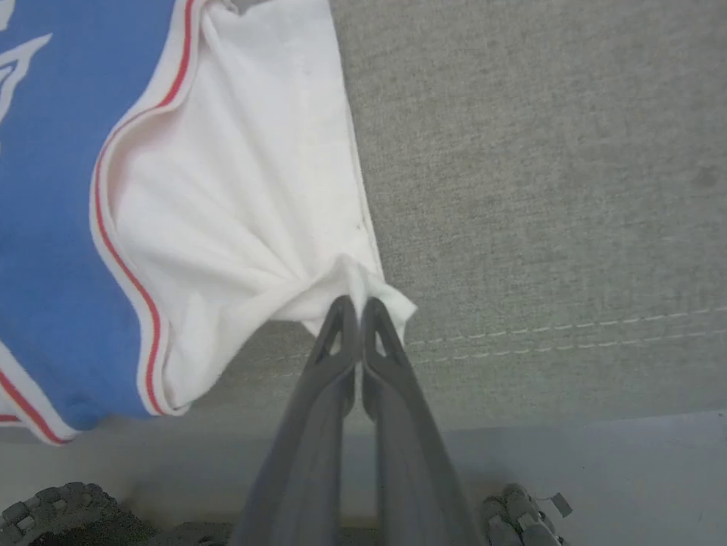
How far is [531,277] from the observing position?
5.24 inches

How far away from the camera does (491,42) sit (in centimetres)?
11.7

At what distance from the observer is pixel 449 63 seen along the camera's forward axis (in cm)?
12.1

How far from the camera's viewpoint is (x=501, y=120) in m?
0.123

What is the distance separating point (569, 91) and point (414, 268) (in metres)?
0.074

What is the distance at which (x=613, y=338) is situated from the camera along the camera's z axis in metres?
0.124

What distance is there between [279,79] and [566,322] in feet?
0.439

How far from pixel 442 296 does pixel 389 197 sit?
0.041m

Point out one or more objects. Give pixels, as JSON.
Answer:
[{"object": "floor", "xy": [653, 471]}]

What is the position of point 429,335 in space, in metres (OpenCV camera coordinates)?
(0.025, 0.024, 0.141)

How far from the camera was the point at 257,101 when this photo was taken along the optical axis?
134 mm

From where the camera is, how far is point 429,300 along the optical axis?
140 mm

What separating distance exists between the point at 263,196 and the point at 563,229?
0.106 metres

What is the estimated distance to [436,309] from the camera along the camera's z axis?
14.0 cm

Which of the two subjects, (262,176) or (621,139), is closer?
(621,139)

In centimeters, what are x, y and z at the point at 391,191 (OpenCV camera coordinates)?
(1.0, -2.9, 13.5)
